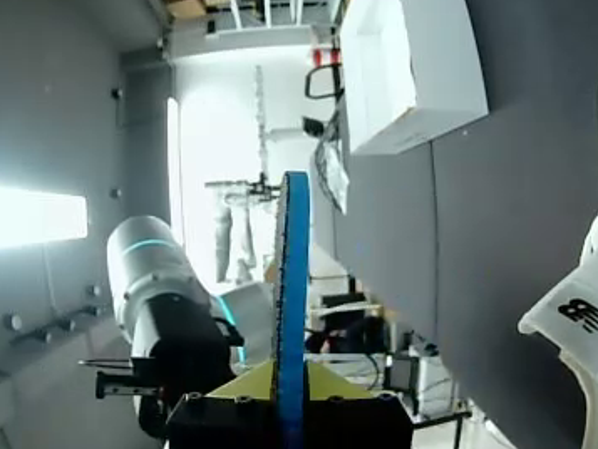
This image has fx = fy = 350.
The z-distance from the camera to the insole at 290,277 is 0.1 m.
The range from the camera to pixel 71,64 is 3.1 m.
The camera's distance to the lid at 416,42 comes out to 0.4 m.
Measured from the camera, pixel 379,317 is 2.6 m away.
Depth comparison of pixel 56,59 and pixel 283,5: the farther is pixel 283,5.
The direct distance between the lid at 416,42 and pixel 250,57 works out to 4.9 m.
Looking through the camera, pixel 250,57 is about 4.6 m away.
